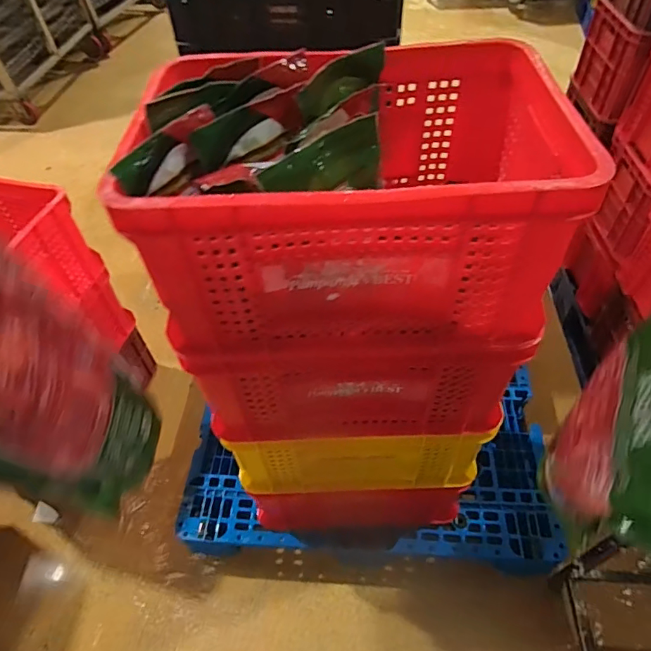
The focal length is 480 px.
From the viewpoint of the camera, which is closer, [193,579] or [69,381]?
[69,381]

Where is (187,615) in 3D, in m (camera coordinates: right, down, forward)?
(-0.361, 0.761, 1.255)

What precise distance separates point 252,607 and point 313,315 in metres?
1.003

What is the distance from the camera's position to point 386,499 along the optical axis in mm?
1181

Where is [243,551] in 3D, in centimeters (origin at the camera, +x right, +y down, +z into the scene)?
(-22.8, 62.9, 133.3)

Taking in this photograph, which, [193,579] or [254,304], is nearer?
[254,304]

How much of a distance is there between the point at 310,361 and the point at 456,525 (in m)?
0.782

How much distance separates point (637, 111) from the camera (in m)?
1.373

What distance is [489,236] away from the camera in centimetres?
51.1

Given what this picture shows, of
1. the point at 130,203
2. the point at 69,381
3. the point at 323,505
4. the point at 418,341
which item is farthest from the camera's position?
the point at 323,505

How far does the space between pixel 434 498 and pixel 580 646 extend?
1.405 feet

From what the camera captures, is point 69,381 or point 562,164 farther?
point 562,164

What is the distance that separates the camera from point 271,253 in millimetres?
528

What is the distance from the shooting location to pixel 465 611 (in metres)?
1.207

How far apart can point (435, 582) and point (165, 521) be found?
0.837 m

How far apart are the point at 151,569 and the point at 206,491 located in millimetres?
281

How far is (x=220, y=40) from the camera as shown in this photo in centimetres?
101.8

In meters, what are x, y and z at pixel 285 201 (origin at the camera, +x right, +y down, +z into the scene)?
(-0.038, -0.119, 0.458)

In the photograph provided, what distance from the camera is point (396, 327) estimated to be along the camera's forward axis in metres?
0.640

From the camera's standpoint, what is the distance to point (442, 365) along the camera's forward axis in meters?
0.700

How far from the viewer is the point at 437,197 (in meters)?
0.461

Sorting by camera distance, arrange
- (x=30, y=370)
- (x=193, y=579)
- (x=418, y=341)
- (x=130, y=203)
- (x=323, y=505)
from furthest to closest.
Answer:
(x=193, y=579) → (x=323, y=505) → (x=418, y=341) → (x=130, y=203) → (x=30, y=370)

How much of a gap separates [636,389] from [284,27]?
3.380ft
